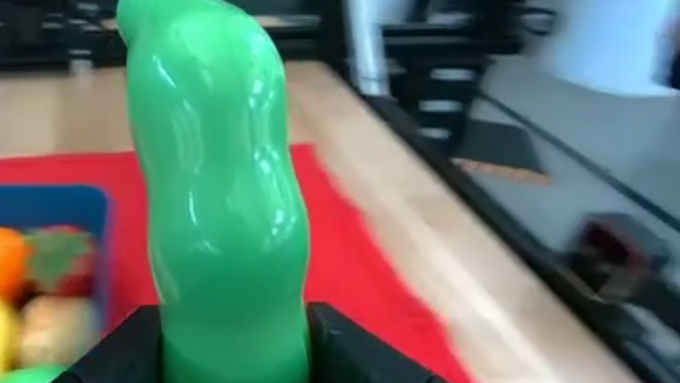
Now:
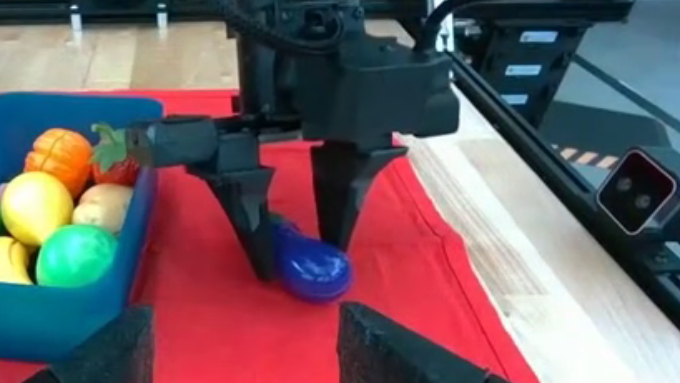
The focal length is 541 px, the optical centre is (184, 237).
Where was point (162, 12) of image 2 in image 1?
[81, 59]
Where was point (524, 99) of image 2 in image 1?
[445, 134]
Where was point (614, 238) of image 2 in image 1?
[578, 301]
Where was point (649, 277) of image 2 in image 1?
[617, 340]
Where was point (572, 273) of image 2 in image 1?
[549, 345]
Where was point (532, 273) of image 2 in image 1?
[513, 350]
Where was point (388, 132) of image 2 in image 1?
moved
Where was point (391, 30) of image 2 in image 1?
[320, 72]
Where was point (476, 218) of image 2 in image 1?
[445, 289]
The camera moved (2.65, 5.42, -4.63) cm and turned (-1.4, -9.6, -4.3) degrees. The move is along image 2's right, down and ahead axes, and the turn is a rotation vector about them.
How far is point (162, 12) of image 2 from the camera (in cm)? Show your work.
Same point in image 1: (81, 59)
Lens distortion: small
Without the rotation = (81, 59) rotated by (1.4, 9.6, 4.3) degrees = (186, 43)
Disparity in y = 43 − 12 = 31 px
Pixels from centre = 43 − 237 = -194 px
Depth = (focal length × move down − pixels from centre × move ahead) ÷ disparity = (541 × 5.42 − (-194) × (-4.63)) ÷ 31 = (2932.22 − 898.22) ÷ 31 = 2034 ÷ 31 = 65.6 cm
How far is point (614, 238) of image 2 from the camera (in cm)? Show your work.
Same point in image 1: (578, 301)
Lens distortion: small
Without the rotation = (578, 301) rotated by (1.4, 9.6, 4.3) degrees = (729, 334)
Disparity in x = 729 − 614 = 115 px
Pixels from centre = 729 − 184 = 545 px
Depth = (focal length × move right − pixels from centre × move ahead) ÷ disparity = (541 × 2.65 − 545 × (-4.63)) ÷ 115 = (1433.65 − (-2523.35)) ÷ 115 = 3957 ÷ 115 = 34.4 cm
